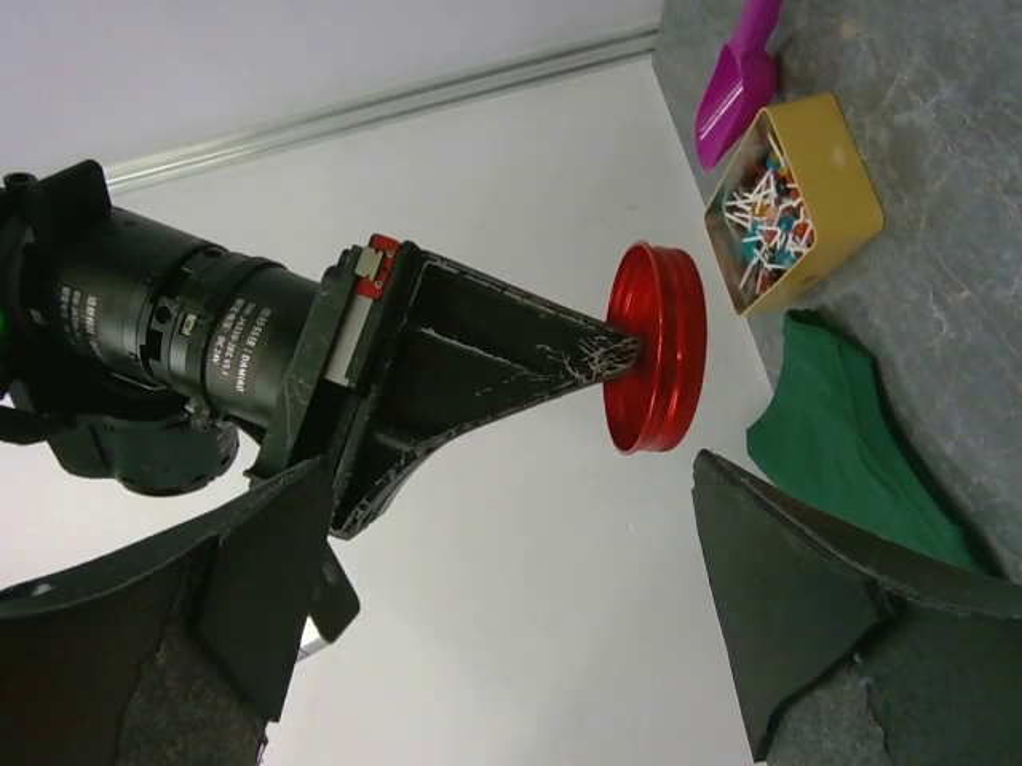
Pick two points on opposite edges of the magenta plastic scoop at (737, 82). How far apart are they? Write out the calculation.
True size ≈ 5.5 cm
Opposite edges: (713, 73), (772, 97)
Size in pixels = √((772 - 713)² + (97 - 73)²) = 64 px
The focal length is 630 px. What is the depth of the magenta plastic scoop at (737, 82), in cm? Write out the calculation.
Distance = focal length × true size / size in pixels = 630 × 5.5 / 64 = 54.1 cm
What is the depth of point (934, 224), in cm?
38.6
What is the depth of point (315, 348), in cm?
19.3
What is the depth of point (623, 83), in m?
0.807
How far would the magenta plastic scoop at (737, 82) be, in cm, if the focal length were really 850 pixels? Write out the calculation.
Distance = focal length × true size / size in pixels = 850 × 5.5 / 64 = 73.0 cm
